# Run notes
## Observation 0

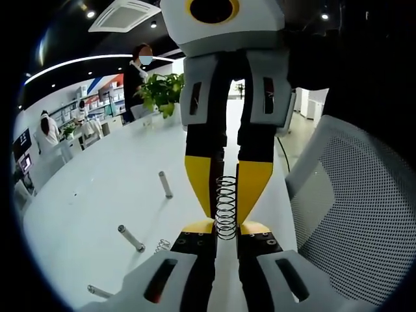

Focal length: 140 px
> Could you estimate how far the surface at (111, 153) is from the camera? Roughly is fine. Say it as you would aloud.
Forty-nine centimetres
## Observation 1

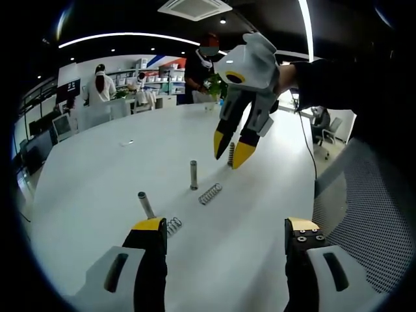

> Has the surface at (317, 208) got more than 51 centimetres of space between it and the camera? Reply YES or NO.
NO
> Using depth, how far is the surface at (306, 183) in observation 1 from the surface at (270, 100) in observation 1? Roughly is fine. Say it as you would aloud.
Twenty-four centimetres
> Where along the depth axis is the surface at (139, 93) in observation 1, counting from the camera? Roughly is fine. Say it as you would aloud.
Two hundred sixteen centimetres
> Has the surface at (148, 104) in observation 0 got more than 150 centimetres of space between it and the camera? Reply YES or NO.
NO
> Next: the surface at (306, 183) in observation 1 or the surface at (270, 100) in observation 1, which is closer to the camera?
The surface at (270, 100) in observation 1
